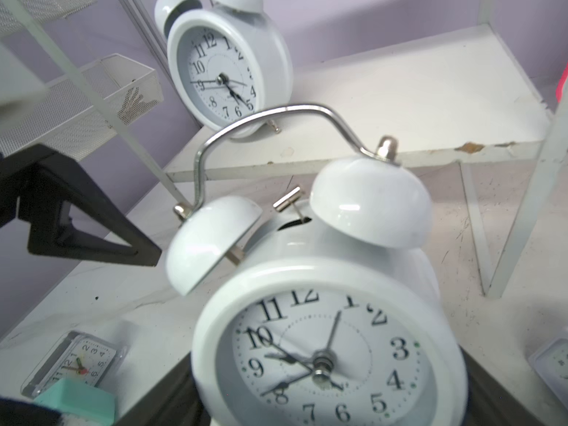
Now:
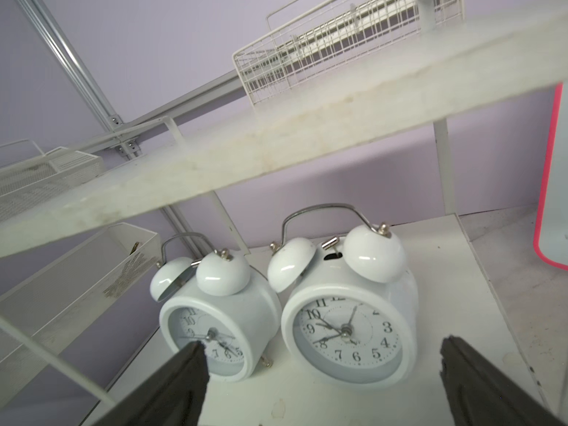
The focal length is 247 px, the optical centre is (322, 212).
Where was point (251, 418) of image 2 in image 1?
[261, 158]
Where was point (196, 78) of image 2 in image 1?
out of view
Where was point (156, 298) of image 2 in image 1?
[161, 26]
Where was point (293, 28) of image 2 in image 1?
out of view
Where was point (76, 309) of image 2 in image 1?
[80, 126]
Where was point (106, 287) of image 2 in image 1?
[107, 114]
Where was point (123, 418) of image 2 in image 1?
on the gripper
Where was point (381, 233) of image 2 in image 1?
moved
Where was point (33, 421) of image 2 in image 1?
hidden
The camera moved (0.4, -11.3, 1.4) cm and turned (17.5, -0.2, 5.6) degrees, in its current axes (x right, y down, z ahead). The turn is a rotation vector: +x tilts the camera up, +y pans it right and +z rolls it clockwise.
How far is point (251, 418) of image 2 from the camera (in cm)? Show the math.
Match in image 1: (261, 158)
Lens distortion: small, but non-square pixels can throw off triangulation
Depth by eye ≈ 17.8 cm
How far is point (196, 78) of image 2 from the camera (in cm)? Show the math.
Match in image 1: out of view, so can't triangulate
Depth by eye ≈ 51.4 cm
